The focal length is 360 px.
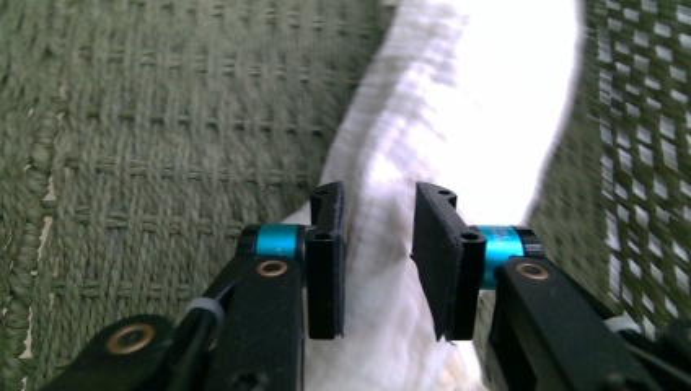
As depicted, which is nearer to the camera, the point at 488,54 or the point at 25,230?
the point at 25,230

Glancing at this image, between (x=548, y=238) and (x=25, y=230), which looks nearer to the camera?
(x=25, y=230)

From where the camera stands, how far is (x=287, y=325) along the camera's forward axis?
2.17 inches

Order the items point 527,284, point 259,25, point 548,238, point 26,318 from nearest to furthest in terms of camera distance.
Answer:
point 527,284, point 26,318, point 259,25, point 548,238

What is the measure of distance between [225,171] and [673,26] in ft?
0.667

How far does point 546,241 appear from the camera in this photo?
17.3 centimetres

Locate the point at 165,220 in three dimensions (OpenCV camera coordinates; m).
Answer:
(-0.067, 0.009, 0.132)

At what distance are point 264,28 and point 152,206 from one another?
8.5 cm

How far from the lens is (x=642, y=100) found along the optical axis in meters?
0.166

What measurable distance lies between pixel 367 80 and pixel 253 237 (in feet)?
0.322

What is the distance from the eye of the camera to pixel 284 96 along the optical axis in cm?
14.8

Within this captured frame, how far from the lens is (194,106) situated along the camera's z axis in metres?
0.138

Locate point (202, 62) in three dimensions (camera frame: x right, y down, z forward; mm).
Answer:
(-57, -54, 142)

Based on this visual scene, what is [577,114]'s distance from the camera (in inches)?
7.24

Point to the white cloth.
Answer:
(455,123)

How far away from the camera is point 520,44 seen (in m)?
0.165

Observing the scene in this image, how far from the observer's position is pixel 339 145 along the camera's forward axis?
145 millimetres

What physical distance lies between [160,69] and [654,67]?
21.6 centimetres
